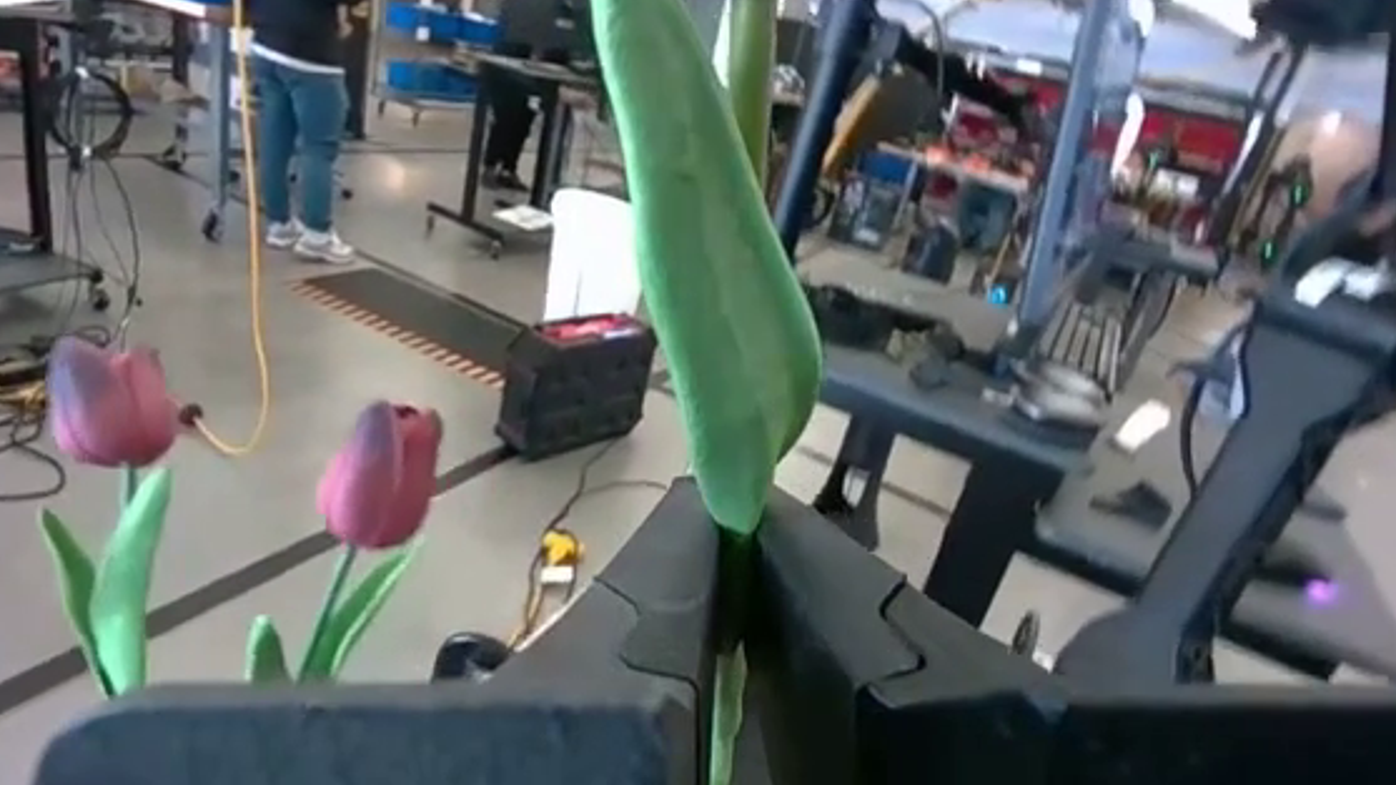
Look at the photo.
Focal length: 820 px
How wide is the pink tulip located at [377, 490], for grasping purposes (centimetres)?
Answer:
3.2 cm
Which of these is closer to the viewer: the pink tulip located at [377, 490] or the stem located at [750, 51]?
Answer:
the stem
